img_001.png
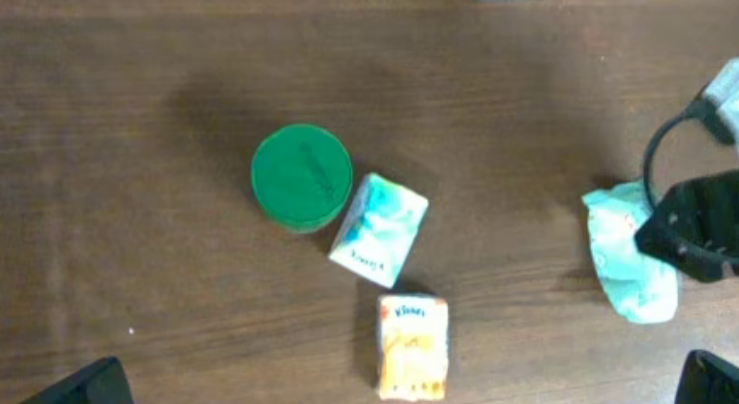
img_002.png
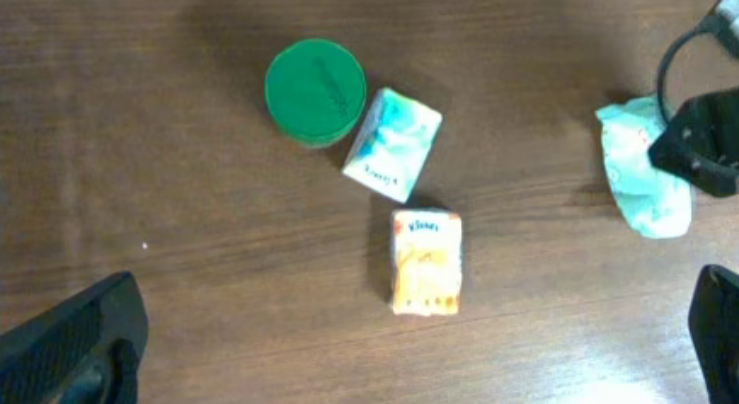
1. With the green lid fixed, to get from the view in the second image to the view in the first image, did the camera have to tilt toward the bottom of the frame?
No.
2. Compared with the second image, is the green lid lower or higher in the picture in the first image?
Lower.
